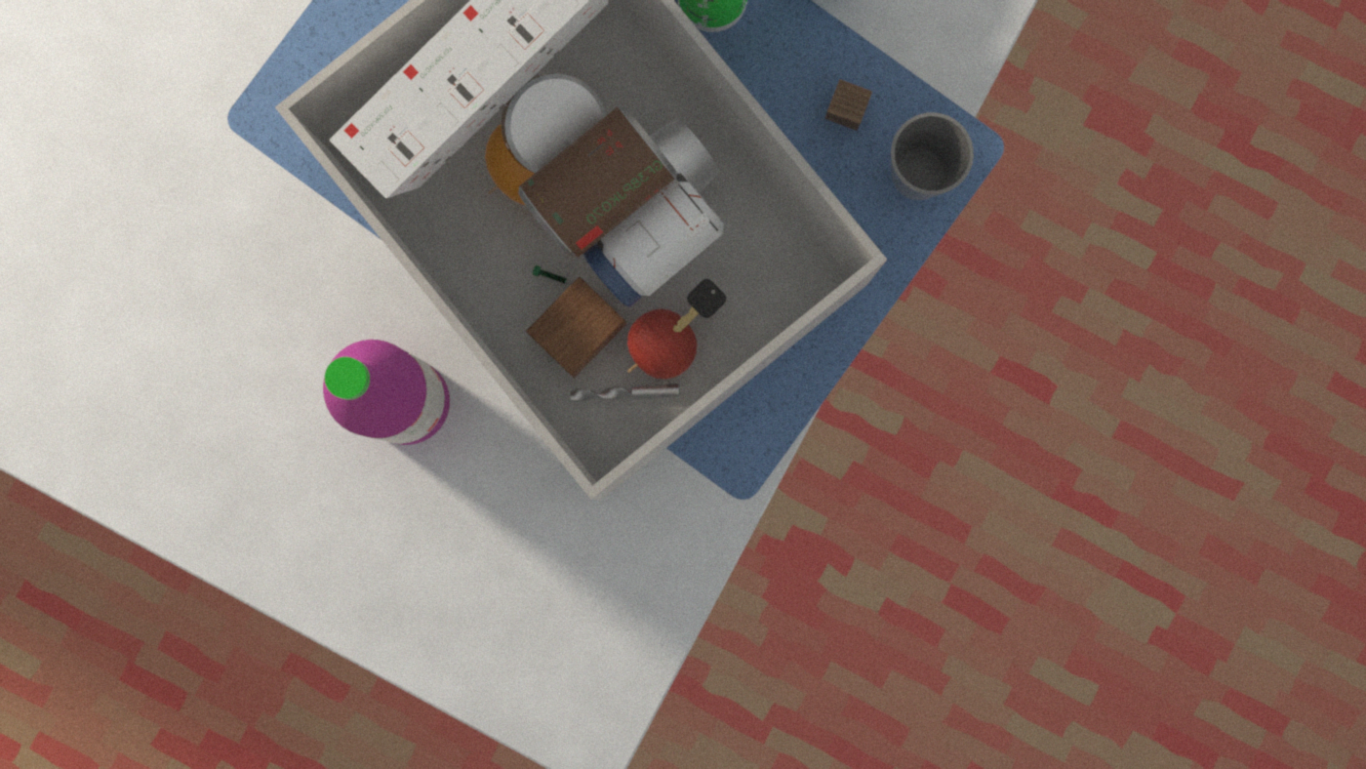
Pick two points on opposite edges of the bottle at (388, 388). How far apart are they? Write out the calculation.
Actual span ≈ 7.2 cm
Endpoints: (365, 435), (407, 352)
Apparent span = sqrt((407 - 365)^2 + (435 - 352)^2) = 93 px
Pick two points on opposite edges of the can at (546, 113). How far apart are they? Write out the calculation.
Actual span ≈ 8.3 cm
Endpoints: (506, 147), (584, 83)
Apparent span = sqrt((584 - 506)^2 + (147 - 83)^2) = 101 px
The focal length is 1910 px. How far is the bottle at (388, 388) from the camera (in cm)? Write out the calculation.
Depth = focal length * actual span / apparent span = 1910 * 7.2 / 93 = 147.9 cm
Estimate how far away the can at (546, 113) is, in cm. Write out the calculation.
Depth = focal length * actual span / apparent span = 1910 * 8.3 / 101 = 157.0 cm
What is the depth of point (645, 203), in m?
1.55
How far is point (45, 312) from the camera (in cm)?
167.7
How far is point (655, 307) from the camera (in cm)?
167.2
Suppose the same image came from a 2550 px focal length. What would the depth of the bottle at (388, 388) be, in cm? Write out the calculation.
Depth = focal length * actual span / apparent span = 2550 * 7.2 / 93 = 197.4 cm
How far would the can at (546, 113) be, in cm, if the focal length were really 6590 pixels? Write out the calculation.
Depth = focal length * actual span / apparent span = 6590 * 8.3 / 101 = 541.6 cm
